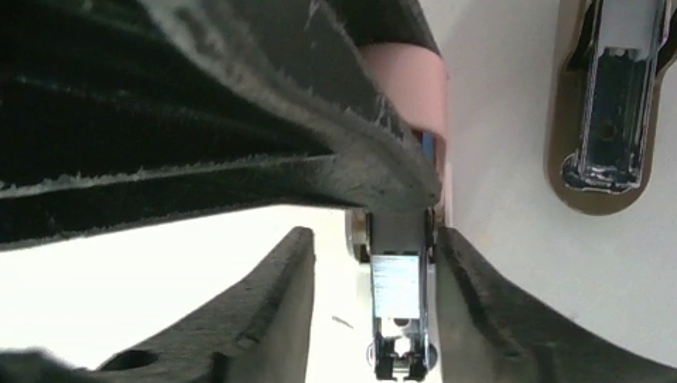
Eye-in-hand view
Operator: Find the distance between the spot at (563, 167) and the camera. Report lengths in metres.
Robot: 0.156 m
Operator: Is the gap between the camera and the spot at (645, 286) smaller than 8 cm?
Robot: no
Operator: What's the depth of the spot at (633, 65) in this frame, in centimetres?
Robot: 14.3 cm
